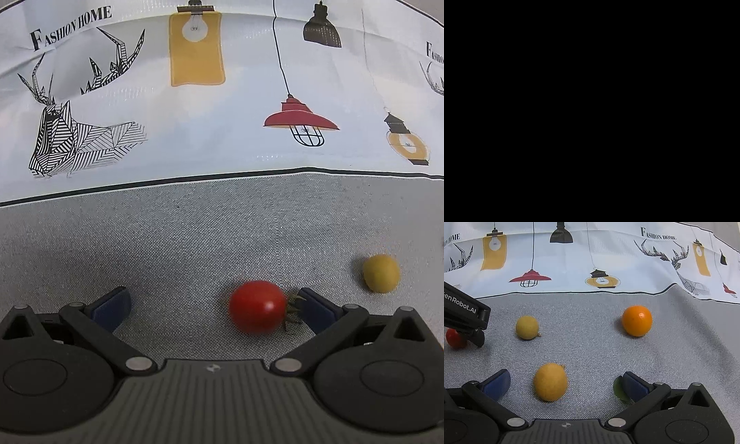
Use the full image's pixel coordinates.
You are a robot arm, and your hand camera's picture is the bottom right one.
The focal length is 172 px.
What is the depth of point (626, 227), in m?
0.390
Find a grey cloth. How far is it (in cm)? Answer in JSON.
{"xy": [592, 357], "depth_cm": 17.0}
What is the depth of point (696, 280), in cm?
36.1
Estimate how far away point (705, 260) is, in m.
0.392
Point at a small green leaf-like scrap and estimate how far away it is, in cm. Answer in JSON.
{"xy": [618, 391], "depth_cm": 13.9}
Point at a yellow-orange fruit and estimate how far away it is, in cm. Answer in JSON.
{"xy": [550, 382], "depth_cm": 12.5}
